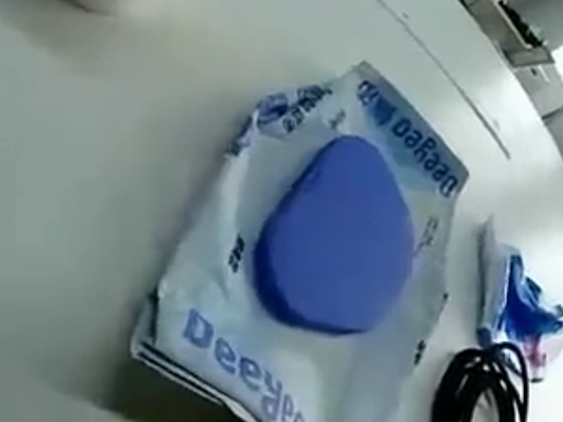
What's the distance between the surface at (107, 104) and the surface at (438, 10), in metres? A rough figure will do. Tell me briefly.
roughly 0.61m
Which would the camera see as farther away: the surface at (107, 104) or the surface at (404, 218)? Answer in a sentence.
The surface at (404, 218) is farther.
Does the surface at (526, 25) or the surface at (423, 66) sit farther from the camera? Tell me briefly.
Farther: the surface at (526, 25)
I want to know how far the surface at (502, 34) is from the camera. (Unit: metres) A rough figure will do. Tell me briefly.
Looks like 2.91m.
Distance of the surface at (438, 10) from the lens, in metres? A rough figure will do. Answer in a sentence.
I'd estimate 0.56m.
Let me know the depth of the surface at (351, 85). (Unit: metres) A rough figure will do. Answer in a sentence.
It's about 0.22m away.
